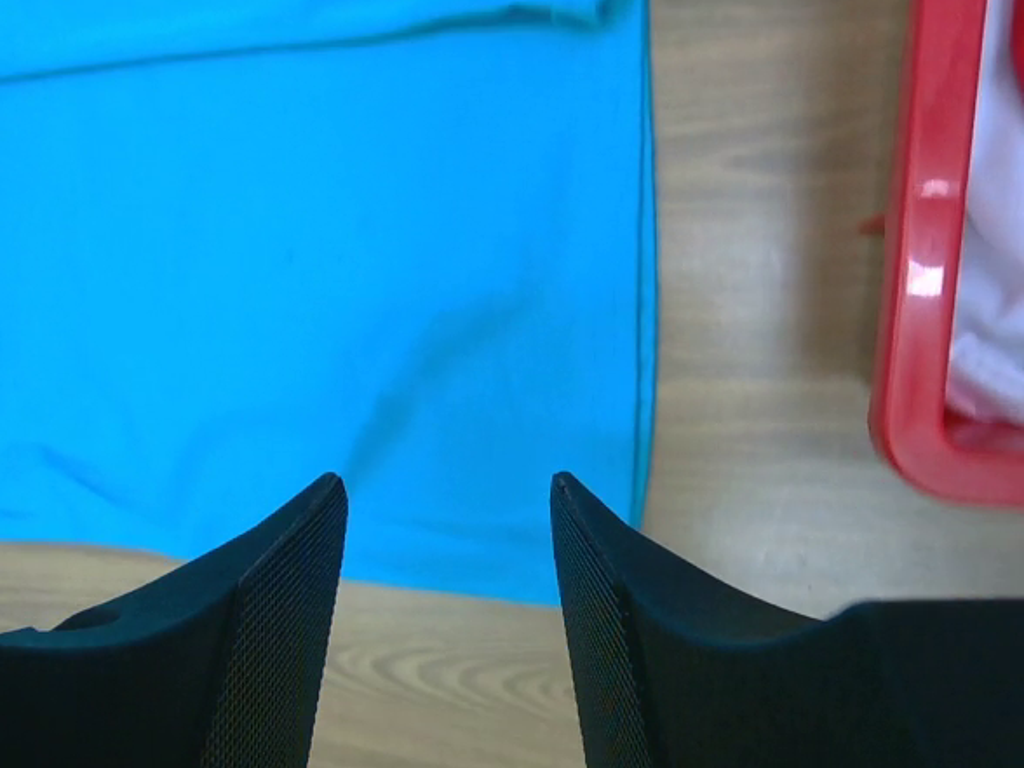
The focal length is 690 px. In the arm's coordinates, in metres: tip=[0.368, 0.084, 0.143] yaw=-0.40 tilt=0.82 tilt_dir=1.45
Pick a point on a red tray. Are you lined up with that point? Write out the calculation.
Red tray: pixel (963, 460)
Spot straight below the gripper: (546, 420)
Error right in the image ≈ 0.115 m
Error up in the image ≈ 0.002 m
Image right, in the arm's axes = (cos(yaw), sin(yaw)) = (cos(-0.40), sin(-0.40)) = (0.921, -0.389)
Image up, in the arm's axes = (-sin(yaw), cos(yaw)) = (0.389, 0.921)
Move = error right × image right + error up × image up = 0.115 × (0.921, -0.389) + 0.002 × (0.389, 0.921) = (0.107, -0.043) m
Target = tip + move = (0.368, 0.084) + (0.107, -0.043) = (0.475, 0.041) m
Distance to move = √(0.107² + (-0.043)²) = 0.115 m
Lined up (within 0.02 m)? 0.115 ≥ 0.02, so no
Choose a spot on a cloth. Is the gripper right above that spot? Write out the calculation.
Cloth: pixel (255, 234)
Spot straight below the gripper: (546, 420)
Error right in the image ≈ -0.125 m
Error up in the image ≈ 0.078 m
Image right, in the arm's axes = (cos(yaw), sin(yaw)) = (cos(-0.40), sin(-0.40)) = (0.921, -0.389)
Image up, in the arm's axes = (-sin(yaw), cos(yaw)) = (0.389, 0.921)
Move = error right × image right + error up × image up = -0.125 × (0.921, -0.389) + 0.078 × (0.389, 0.921) = (-0.085, 0.120) m
Target = tip + move = (0.368, 0.084) + (-0.085, 0.120) = (0.283, 0.204) m
Distance to move = √((-0.085)² + 0.120²) = 0.147 m
Lined up (within 0.02 m)? 0.147 ≥ 0.02, so no
